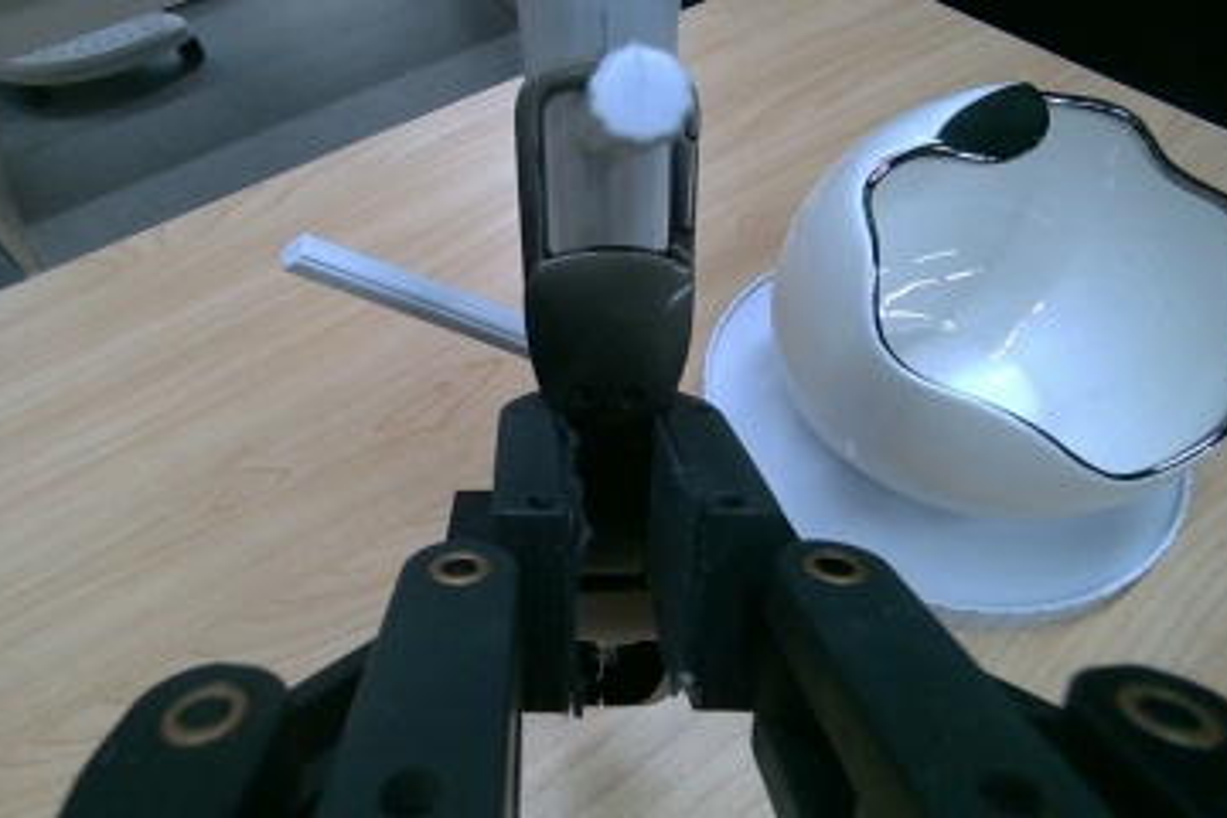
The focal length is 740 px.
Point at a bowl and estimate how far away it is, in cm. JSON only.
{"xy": [1013, 274], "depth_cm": 26.1}
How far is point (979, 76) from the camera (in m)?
0.409
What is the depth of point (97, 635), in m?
0.259
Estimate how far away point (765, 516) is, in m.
0.077
